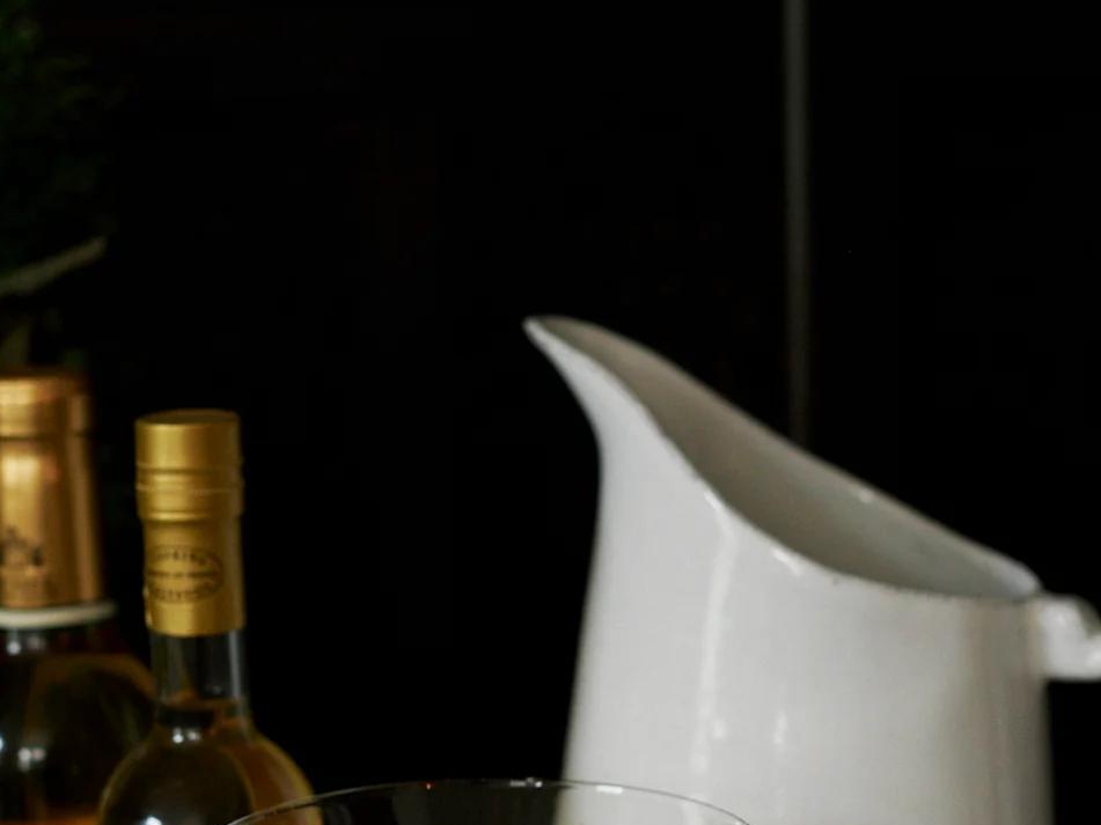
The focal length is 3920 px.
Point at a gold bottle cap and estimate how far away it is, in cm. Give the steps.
Location: (41, 498)
Edge pixels: (31, 368), (48, 623)
Size in the image = √((48 - 31)² + (623 - 368)²) = 256 px
Real size ≈ 6.1 cm
Depth = focal length · real size / size in the image = 3920 · 6.1 / 256 = 93.4 cm
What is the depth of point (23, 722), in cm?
95.6
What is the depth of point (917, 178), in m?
1.224
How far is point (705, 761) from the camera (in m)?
0.903
